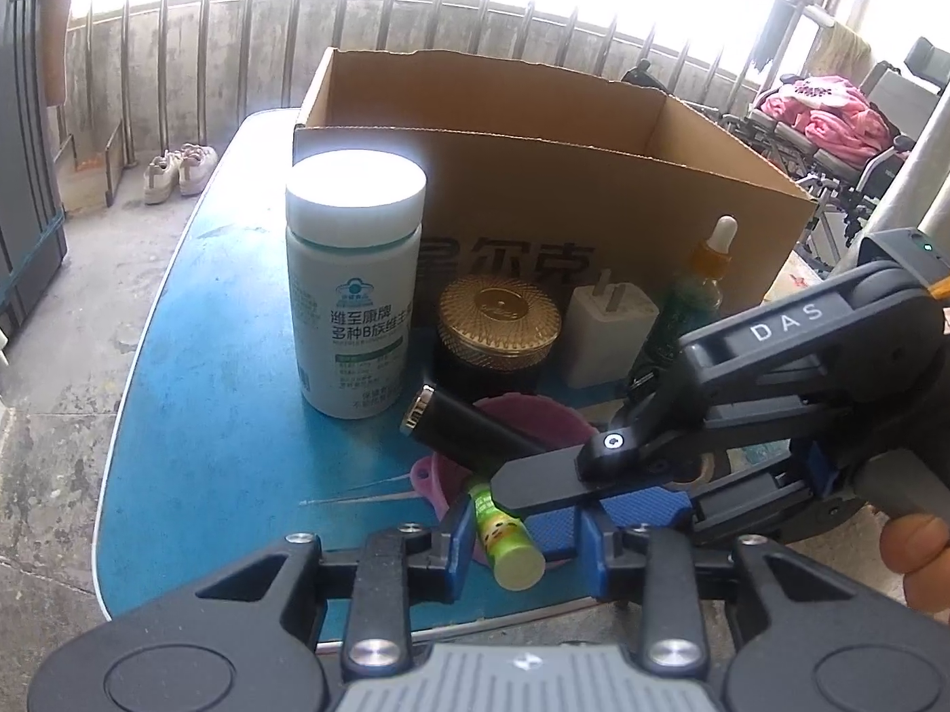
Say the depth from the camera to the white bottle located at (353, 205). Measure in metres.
0.150 meters

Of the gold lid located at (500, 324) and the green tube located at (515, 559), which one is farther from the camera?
the gold lid

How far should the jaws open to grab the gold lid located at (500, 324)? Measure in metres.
0.055 meters

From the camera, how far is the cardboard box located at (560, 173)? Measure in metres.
0.225 meters

